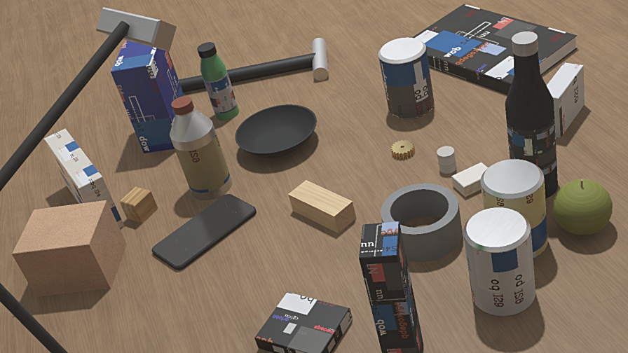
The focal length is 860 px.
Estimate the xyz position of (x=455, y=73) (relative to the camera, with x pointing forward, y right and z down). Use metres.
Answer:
(1.421, 0.234, -0.172)

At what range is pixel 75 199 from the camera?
54.08 inches

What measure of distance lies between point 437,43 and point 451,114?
19.0 cm

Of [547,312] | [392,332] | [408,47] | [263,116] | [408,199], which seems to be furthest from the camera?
[263,116]

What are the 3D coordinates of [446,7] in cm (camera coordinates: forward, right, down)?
(162.4, 25.1, -32.1)

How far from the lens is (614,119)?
4.082ft

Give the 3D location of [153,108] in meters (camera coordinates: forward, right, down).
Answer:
(1.382, -0.260, -0.109)

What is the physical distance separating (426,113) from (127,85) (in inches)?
18.71

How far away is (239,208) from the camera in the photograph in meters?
1.250

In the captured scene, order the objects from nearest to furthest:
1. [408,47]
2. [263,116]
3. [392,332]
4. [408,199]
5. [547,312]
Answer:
[392,332]
[547,312]
[408,199]
[408,47]
[263,116]

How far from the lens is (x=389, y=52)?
1313 millimetres

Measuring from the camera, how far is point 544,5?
61.00 inches

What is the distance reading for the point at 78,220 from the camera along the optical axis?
46.41 inches

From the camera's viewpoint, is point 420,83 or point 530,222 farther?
point 420,83

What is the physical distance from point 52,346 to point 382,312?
337 mm

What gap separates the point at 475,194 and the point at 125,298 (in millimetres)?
499

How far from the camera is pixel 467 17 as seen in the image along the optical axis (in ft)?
5.006

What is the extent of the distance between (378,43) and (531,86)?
0.557 m

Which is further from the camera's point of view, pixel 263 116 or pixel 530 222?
pixel 263 116

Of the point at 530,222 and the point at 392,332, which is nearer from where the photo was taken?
the point at 392,332

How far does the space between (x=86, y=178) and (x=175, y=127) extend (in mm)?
148

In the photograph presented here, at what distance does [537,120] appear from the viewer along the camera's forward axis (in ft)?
3.491

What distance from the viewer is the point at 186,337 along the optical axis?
1.076 m
